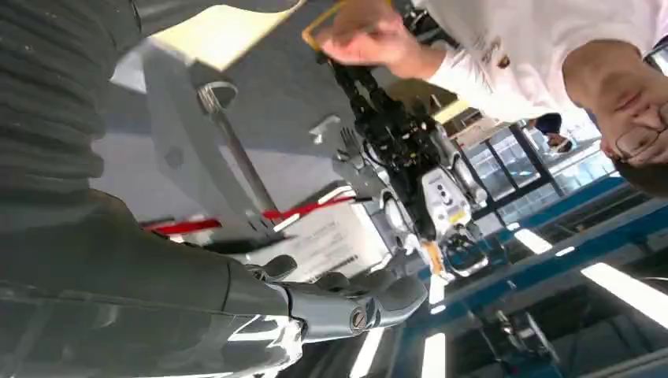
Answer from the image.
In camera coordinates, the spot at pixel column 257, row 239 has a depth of 1.33 m.
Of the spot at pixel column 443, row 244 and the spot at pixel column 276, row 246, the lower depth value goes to the spot at pixel column 276, row 246.
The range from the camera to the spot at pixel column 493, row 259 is 4.30 m.
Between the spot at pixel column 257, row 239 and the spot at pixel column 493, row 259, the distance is 3.82 m.
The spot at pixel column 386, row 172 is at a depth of 2.10 m.
